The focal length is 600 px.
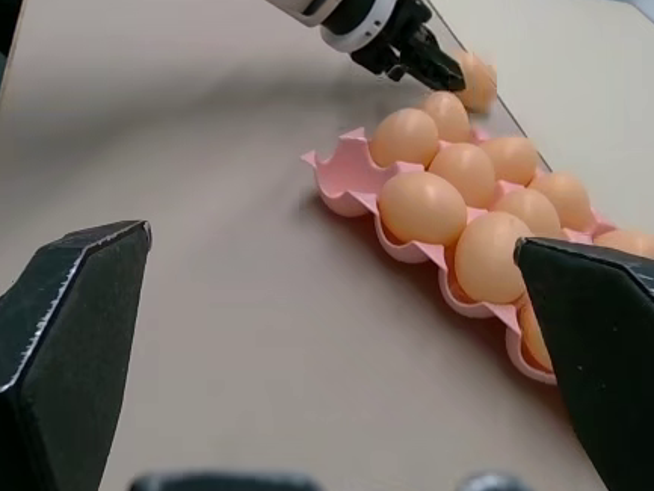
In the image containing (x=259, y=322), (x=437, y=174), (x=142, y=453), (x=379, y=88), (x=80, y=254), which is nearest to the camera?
(x=80, y=254)

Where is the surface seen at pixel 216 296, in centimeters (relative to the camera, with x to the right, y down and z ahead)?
(-5.2, 2.4, 28.2)

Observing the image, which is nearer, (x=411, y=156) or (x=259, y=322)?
(x=259, y=322)

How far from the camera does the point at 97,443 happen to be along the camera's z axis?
0.244ft

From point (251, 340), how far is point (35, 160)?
0.150 m

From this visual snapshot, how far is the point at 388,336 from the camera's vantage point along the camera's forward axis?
0.301 m

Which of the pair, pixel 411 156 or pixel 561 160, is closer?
pixel 411 156

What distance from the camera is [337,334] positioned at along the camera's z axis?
29.1 cm

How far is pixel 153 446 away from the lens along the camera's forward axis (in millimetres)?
226

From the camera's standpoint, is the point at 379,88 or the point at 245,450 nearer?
the point at 245,450

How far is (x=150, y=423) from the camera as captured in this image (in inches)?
9.10

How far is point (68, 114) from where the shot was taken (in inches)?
13.21

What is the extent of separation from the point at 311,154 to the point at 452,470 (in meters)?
0.175

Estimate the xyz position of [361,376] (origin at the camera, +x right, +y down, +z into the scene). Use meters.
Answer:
(0.016, 0.060, 0.278)

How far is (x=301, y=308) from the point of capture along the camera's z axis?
0.967 feet

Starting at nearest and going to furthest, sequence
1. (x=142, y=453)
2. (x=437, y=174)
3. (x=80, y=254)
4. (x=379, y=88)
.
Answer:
(x=80, y=254) → (x=142, y=453) → (x=437, y=174) → (x=379, y=88)

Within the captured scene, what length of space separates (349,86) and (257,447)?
0.980ft

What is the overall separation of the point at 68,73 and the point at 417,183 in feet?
0.748

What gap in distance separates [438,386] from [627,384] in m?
0.219

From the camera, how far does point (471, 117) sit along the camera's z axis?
47.5 centimetres

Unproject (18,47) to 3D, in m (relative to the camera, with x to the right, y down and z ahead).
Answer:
(-0.197, -0.127, 0.364)

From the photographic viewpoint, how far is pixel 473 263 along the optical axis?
29.3cm

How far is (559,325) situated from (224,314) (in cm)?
20.2
